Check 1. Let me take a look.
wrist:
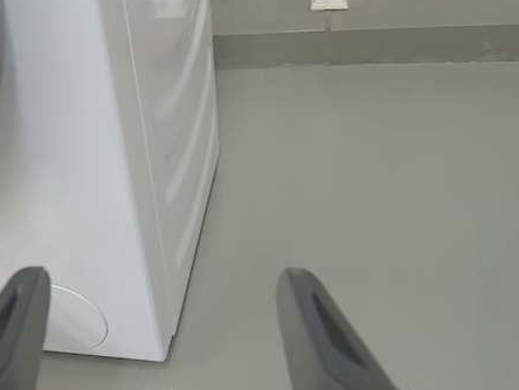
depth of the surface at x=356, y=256 approximately 71 cm
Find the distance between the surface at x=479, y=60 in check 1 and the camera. approximately 110 cm
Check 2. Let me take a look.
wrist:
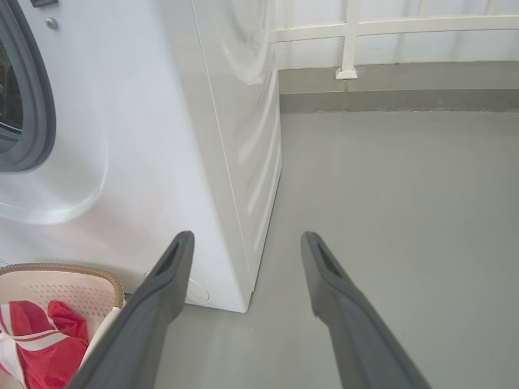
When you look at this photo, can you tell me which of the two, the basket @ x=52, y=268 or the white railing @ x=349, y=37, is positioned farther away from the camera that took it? the white railing
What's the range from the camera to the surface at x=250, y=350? approximately 39 cm
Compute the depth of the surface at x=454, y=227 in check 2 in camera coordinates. approximately 52 cm
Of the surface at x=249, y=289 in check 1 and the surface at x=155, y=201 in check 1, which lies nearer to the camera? the surface at x=155, y=201 in check 1
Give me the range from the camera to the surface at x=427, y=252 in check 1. approximately 71 cm
